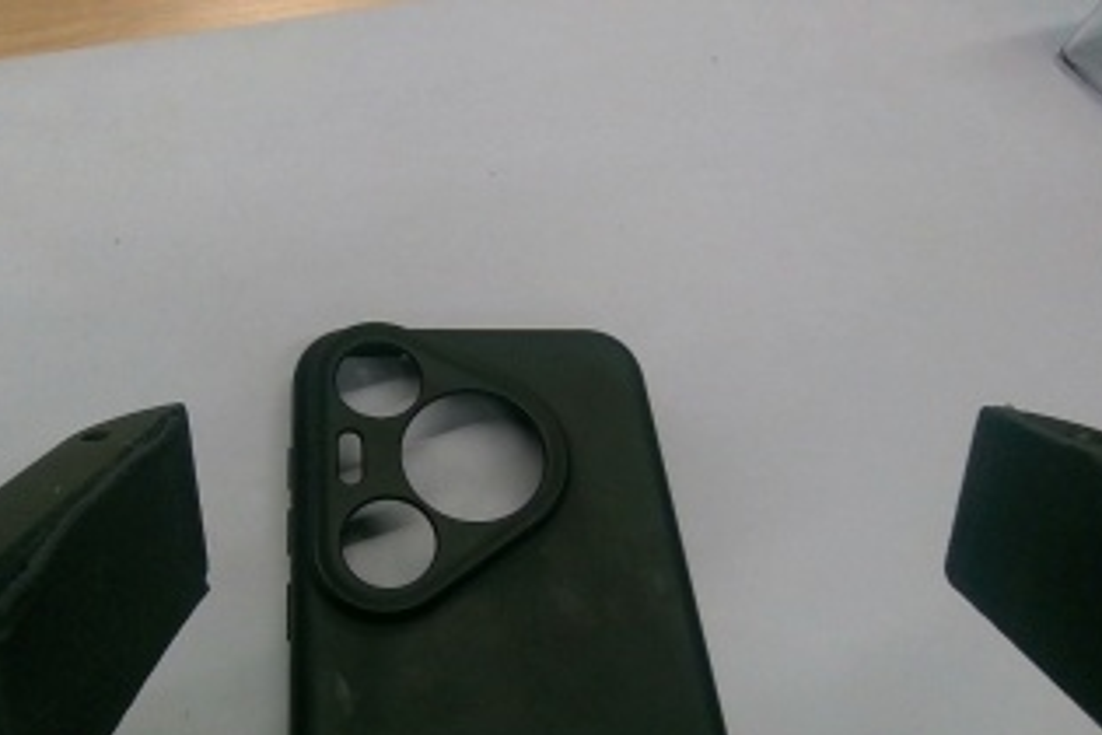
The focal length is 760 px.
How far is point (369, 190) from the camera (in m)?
0.199
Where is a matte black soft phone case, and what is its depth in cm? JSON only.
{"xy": [505, 708], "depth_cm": 13.2}
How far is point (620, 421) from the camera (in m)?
0.164
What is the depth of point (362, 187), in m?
0.199
